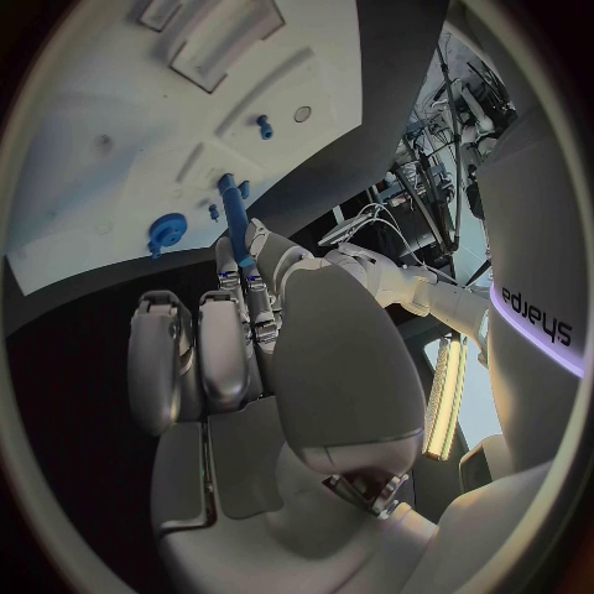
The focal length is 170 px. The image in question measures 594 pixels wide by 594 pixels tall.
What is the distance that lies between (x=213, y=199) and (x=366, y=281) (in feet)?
0.974

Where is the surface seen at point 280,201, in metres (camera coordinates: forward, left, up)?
(0.377, 0.029, 0.185)

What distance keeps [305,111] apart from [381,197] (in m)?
1.227

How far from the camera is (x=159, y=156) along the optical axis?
4.28 inches

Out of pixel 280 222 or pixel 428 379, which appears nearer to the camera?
pixel 280 222

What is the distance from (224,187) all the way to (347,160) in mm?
278

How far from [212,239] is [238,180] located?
188mm

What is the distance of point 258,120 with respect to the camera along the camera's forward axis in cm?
13.1

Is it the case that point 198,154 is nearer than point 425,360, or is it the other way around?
point 198,154

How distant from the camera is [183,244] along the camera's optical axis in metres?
0.296

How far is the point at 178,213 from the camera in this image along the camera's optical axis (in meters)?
0.206

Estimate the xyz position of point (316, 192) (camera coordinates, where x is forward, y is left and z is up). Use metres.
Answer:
(0.424, -0.065, 0.232)

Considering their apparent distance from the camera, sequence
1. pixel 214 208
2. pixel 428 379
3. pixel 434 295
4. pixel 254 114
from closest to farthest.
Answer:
pixel 254 114, pixel 214 208, pixel 434 295, pixel 428 379

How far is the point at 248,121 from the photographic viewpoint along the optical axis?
129mm

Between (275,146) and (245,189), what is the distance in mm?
67

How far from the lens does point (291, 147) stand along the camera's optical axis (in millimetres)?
201

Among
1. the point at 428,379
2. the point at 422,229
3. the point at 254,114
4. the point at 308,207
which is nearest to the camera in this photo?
the point at 254,114

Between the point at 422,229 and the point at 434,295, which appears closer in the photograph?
the point at 434,295

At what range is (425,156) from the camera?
1.464 feet

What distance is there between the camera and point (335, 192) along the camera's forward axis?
487 millimetres

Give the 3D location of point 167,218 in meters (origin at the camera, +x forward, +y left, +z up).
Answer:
(0.190, 0.179, 0.090)

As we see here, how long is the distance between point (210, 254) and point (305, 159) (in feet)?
1.163

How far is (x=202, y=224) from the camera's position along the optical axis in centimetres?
27.9
